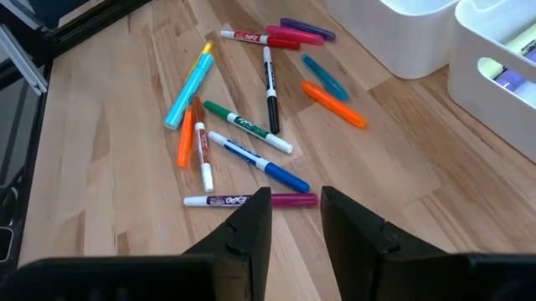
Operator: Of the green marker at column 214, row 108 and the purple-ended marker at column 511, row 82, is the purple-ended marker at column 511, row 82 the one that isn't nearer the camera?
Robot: no
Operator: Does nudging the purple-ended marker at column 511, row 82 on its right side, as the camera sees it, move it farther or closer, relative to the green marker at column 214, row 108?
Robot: closer
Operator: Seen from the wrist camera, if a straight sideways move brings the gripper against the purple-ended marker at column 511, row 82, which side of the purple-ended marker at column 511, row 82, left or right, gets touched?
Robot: left
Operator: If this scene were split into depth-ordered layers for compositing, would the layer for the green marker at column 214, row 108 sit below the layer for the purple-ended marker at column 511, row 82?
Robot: yes
